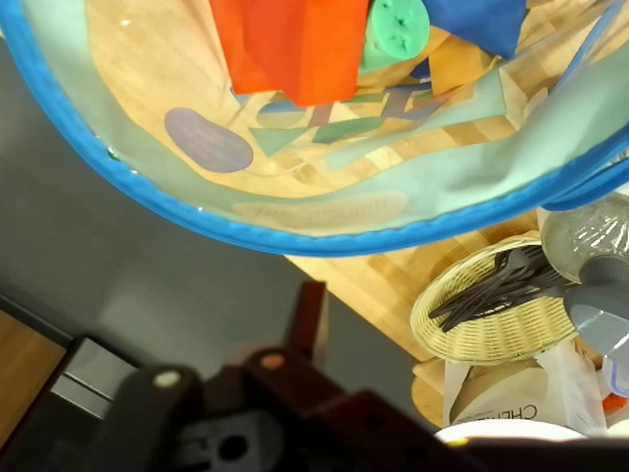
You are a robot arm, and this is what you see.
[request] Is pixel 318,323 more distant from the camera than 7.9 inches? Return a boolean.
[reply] false
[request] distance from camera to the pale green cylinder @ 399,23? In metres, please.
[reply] 0.296 metres
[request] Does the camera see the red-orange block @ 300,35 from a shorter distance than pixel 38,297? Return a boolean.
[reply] true
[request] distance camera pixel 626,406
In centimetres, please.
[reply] 64.8 centimetres
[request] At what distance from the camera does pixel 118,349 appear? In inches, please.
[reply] 112.6 inches
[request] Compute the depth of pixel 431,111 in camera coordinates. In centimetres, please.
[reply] 31.4 centimetres
